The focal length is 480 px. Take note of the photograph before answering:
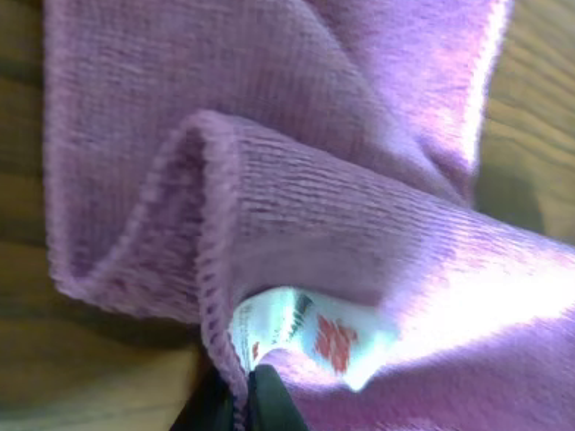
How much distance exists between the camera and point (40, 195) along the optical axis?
8.0 centimetres

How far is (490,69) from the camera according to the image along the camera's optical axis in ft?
0.513

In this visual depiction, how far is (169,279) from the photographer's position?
0.286 feet

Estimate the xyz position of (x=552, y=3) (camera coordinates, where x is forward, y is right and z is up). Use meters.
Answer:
(0.171, 0.089, 0.072)

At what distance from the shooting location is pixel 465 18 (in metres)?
0.125

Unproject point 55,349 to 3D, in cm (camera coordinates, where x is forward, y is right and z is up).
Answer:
(8.7, -4.5, -2.6)

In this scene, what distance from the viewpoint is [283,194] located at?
82 millimetres

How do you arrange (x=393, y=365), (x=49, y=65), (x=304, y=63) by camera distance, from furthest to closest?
(x=393, y=365) → (x=304, y=63) → (x=49, y=65)

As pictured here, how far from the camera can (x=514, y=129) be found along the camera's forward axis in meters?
0.172

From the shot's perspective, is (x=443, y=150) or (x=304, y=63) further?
(x=443, y=150)

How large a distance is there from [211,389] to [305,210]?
3.5 centimetres

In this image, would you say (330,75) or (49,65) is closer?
(49,65)

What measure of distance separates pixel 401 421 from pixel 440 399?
0.039ft

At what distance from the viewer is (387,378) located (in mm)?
122

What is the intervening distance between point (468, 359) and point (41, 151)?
111mm

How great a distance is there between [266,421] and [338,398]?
0.053m

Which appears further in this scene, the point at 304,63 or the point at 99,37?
the point at 304,63

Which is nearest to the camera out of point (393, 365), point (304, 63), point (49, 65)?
point (49, 65)

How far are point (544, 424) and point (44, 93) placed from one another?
5.60 inches

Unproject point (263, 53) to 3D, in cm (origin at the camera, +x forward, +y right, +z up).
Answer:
(9.3, -0.5, 3.2)

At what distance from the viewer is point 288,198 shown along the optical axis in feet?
0.271

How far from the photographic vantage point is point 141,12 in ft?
0.266

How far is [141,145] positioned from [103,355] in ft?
0.143
